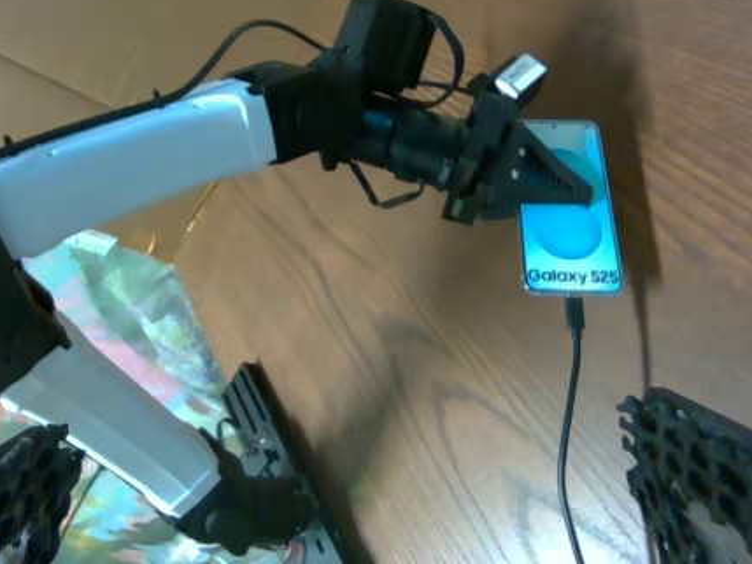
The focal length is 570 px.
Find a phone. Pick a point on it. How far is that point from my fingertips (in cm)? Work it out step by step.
Where the fingertips would meet: pixel (326, 454), depth ~ 9.5 cm
Phone: pixel (568, 232), depth ~ 41.6 cm
Forward = object depth - fingertip depth = 41.6 - 9.5 = 32.1 cm
Right of the fingertips ~ 17.7 cm
Down from the fingertips ~ -4.5 cm
Total distance = sqrt(forward**2 + right**2 + down**2) = sqrt(32.1**2 + 17.7**2 + (-4.5)**2) = 36.9 cm
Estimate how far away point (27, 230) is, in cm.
31.7
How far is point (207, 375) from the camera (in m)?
1.20
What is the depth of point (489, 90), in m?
0.43
